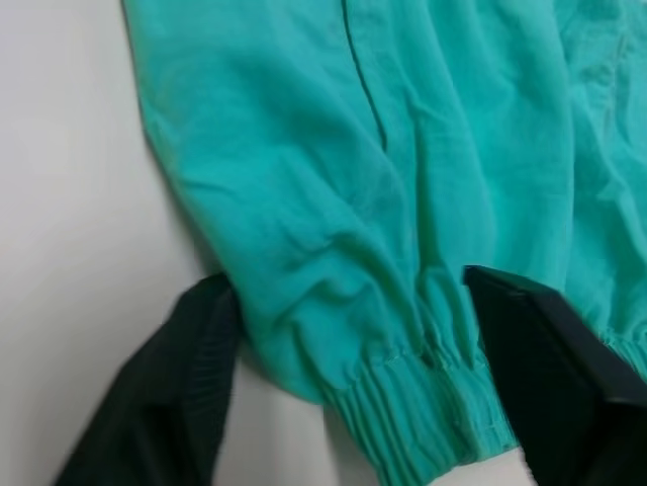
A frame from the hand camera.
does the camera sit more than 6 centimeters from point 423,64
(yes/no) yes
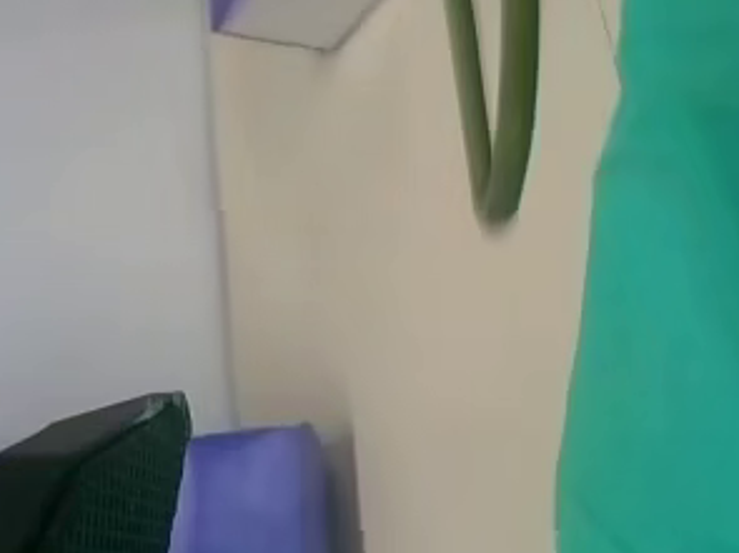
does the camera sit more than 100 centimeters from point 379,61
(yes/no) no
